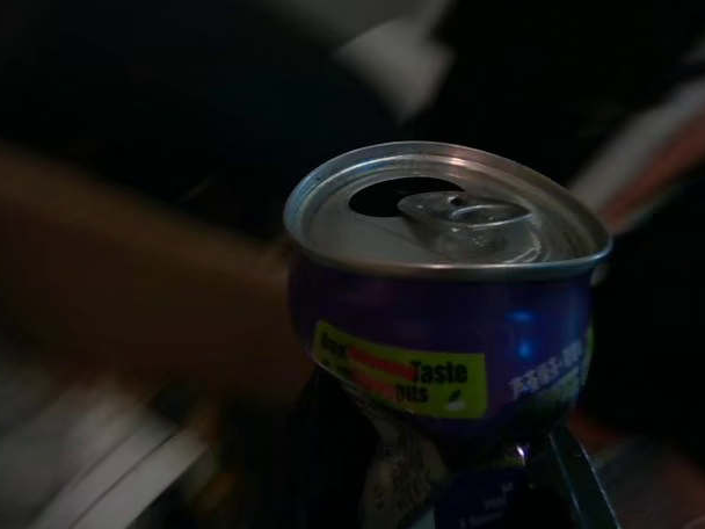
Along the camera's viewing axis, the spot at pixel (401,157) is 3.4 inches out.
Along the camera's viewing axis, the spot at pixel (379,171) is 3.3 inches out.
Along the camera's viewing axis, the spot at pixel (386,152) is 3.5 inches out.
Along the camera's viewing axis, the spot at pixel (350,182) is 3.2 inches out.
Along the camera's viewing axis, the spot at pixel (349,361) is 2.5 inches out.
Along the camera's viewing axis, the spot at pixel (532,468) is 2.5 inches out.
